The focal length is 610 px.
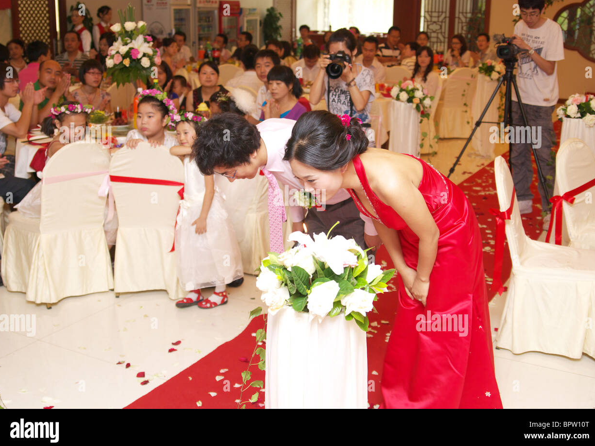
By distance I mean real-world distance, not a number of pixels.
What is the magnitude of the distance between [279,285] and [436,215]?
2.11 feet

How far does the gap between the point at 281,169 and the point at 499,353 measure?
4.79ft

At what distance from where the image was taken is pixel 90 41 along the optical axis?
9.83 meters

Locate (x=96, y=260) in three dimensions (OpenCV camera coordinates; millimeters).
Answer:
(-1195, 223, 3605)

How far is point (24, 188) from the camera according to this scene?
3959 mm

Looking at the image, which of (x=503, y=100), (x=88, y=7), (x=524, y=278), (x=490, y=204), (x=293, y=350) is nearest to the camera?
(x=293, y=350)

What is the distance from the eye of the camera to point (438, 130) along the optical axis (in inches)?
314

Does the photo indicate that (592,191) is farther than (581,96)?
No

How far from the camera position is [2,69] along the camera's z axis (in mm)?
4211

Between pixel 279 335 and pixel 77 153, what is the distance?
6.84ft

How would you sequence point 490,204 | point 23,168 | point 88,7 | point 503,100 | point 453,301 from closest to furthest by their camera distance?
point 453,301 < point 23,168 < point 490,204 < point 503,100 < point 88,7

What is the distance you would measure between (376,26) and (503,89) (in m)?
7.53

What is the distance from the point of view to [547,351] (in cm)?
290

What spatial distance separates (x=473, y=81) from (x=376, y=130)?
2.64 m

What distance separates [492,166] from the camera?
688cm

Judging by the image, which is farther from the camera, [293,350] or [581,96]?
[581,96]

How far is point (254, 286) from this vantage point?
380 centimetres

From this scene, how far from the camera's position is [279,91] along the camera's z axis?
3820 millimetres

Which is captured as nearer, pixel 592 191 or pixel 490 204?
pixel 592 191

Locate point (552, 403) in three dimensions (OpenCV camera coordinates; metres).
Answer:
(1.06, 0.75, 2.52)

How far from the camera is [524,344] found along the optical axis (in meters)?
2.92

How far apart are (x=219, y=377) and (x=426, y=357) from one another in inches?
39.3

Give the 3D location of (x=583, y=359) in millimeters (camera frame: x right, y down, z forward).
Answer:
(1363, 652, 2890)
